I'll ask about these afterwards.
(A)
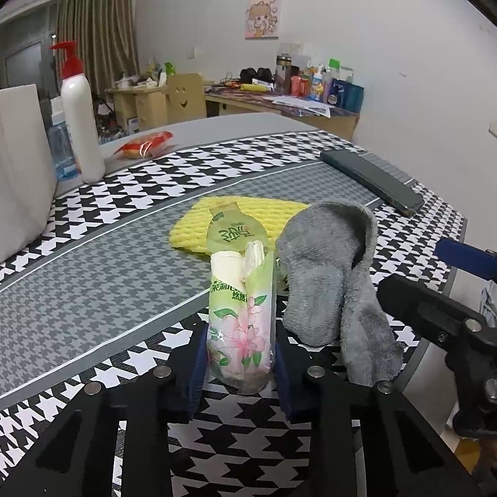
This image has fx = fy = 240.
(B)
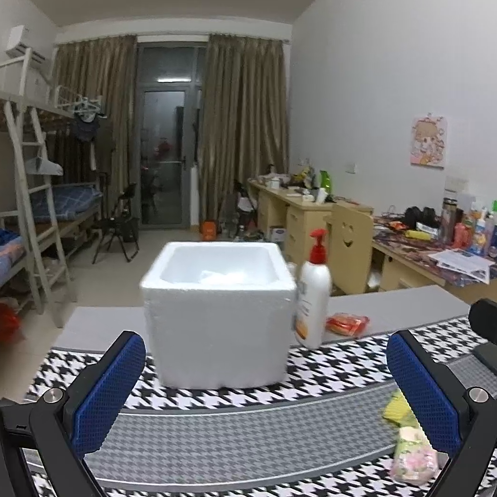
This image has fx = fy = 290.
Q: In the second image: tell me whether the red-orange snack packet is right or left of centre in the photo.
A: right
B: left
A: A
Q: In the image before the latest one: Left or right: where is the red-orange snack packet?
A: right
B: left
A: B
